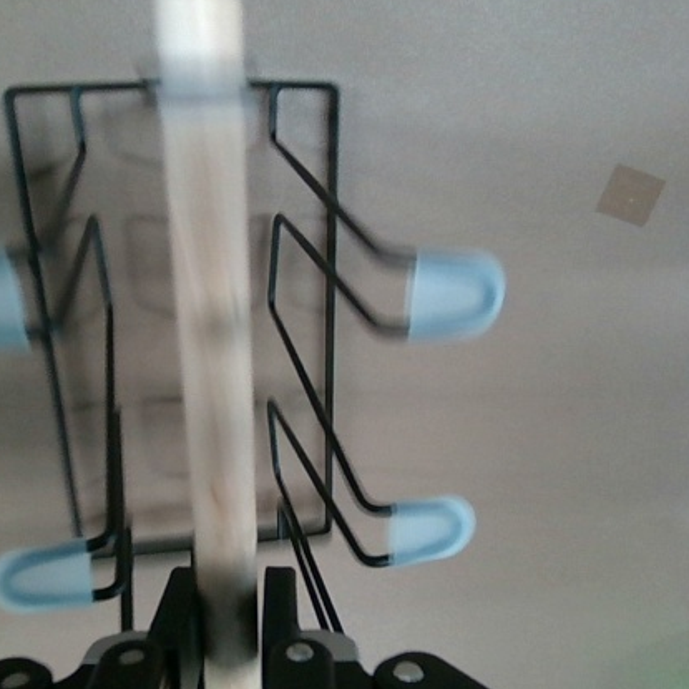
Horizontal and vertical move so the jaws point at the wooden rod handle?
left: 0.3 centimetres, up: 6.3 centimetres
